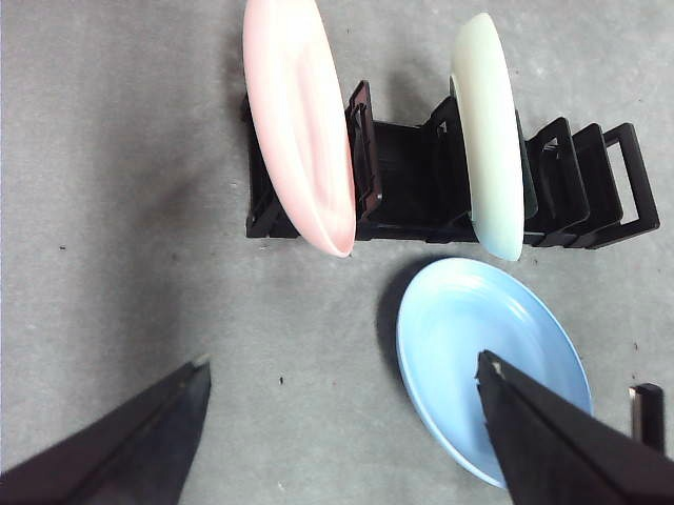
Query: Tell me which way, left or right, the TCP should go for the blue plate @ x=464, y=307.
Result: right
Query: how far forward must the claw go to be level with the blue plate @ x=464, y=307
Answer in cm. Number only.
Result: 29.0
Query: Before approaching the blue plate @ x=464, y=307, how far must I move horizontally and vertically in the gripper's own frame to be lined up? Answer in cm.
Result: right: 10.9; down: 13.1
